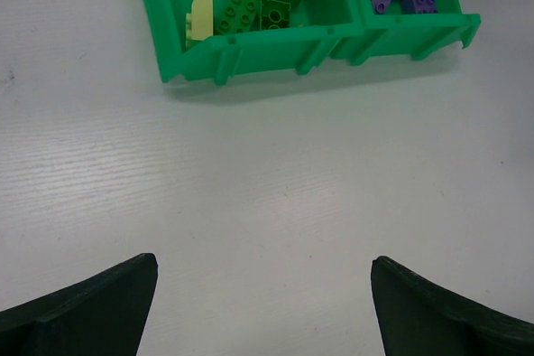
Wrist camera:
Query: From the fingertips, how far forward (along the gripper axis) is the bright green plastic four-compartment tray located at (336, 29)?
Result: 241 mm
